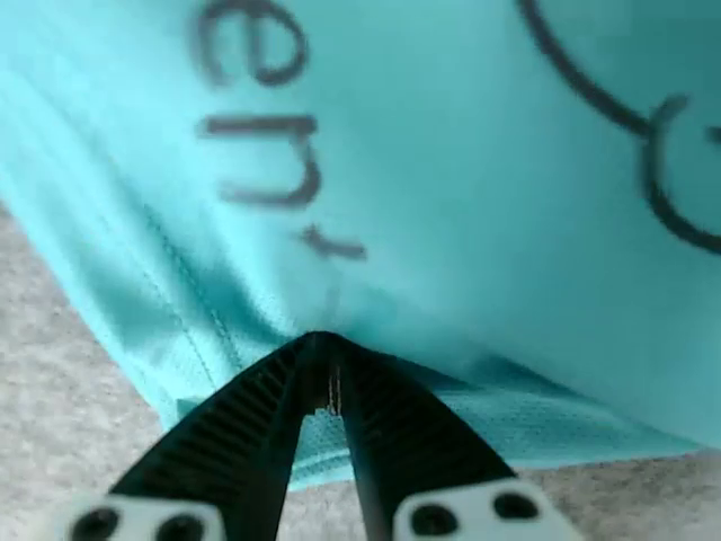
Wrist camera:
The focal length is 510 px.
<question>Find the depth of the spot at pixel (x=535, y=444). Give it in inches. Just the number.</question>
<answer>5.1</answer>
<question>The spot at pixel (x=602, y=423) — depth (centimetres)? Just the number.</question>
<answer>13.1</answer>
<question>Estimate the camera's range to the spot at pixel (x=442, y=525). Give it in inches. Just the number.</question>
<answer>2.9</answer>
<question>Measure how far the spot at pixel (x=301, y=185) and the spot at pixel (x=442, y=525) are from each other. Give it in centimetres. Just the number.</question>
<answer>6.3</answer>
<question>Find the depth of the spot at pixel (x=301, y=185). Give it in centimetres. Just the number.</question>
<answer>10.0</answer>
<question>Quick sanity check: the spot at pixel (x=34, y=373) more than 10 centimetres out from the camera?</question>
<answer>Yes.</answer>
